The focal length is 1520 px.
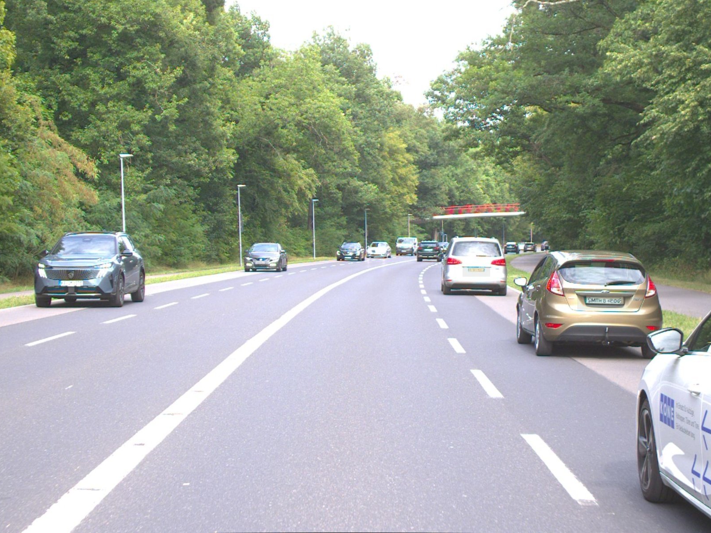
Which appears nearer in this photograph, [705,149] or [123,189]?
[705,149]

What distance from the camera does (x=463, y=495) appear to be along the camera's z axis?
30.9 ft

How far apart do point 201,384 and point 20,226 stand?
37979mm

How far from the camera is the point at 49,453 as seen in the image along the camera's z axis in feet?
36.2

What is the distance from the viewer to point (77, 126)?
74.2m

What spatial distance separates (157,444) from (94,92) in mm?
62477

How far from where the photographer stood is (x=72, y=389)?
15608mm

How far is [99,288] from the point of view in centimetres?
3394

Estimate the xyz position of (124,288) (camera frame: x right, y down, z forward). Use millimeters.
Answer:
(-5159, 501, 33929)

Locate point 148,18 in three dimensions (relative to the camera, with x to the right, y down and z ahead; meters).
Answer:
(-9.54, -11.32, 69.91)

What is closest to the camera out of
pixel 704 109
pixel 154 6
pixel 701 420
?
pixel 701 420

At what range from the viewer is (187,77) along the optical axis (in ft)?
235

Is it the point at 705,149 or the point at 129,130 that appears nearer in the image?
the point at 705,149

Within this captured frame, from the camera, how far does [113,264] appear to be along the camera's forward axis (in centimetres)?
3392

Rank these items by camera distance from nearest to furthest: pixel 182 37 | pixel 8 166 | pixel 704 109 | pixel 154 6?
pixel 704 109 → pixel 8 166 → pixel 154 6 → pixel 182 37

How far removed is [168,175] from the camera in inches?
3128

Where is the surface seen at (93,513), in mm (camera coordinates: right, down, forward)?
(-1491, 1402, 8673)

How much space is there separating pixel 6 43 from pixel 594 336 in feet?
81.0

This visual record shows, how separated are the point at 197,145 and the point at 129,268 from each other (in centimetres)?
4630

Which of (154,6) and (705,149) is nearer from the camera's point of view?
(705,149)

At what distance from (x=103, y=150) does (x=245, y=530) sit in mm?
64743

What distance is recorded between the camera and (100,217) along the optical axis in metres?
70.9

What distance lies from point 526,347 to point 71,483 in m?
13.9
